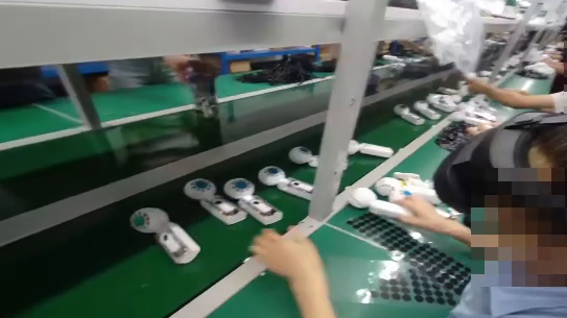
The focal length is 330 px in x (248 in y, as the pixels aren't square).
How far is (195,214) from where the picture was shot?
0.858 m

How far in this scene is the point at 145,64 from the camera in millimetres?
1676

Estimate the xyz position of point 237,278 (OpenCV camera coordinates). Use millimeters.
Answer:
(-83, 281, 553)

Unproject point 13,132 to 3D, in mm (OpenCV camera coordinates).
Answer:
(-1151, -136, 1596)

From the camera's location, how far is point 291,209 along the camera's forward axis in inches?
32.77

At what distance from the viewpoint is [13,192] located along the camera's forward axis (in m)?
1.245

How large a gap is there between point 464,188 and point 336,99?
0.299 metres

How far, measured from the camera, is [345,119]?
0.550 m

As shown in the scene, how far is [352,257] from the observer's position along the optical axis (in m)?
0.614

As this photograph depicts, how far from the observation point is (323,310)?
402 millimetres

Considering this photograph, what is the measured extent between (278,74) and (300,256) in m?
1.698

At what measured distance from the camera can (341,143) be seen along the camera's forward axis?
57.7 centimetres

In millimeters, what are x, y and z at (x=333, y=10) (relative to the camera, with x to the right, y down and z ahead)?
(65, -243, 446)

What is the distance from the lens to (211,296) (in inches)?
20.21
